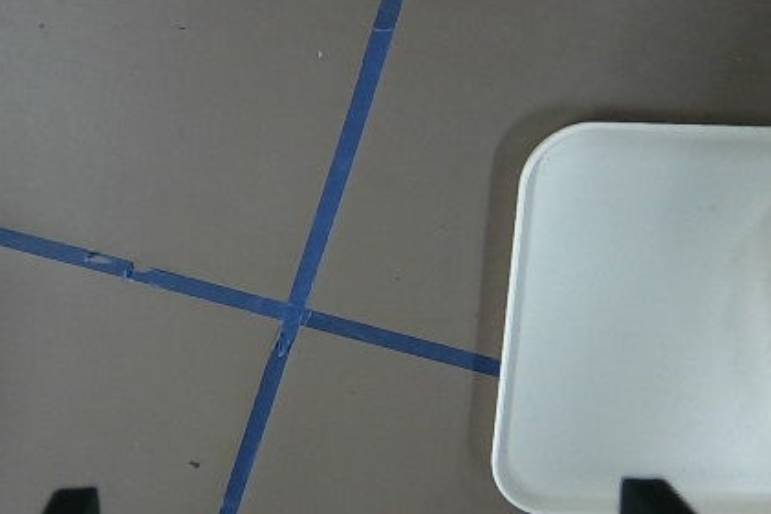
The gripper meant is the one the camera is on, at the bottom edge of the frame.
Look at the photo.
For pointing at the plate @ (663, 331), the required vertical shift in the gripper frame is down.
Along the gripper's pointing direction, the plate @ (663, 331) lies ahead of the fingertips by 285mm.
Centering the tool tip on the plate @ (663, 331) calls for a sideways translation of 183mm right.
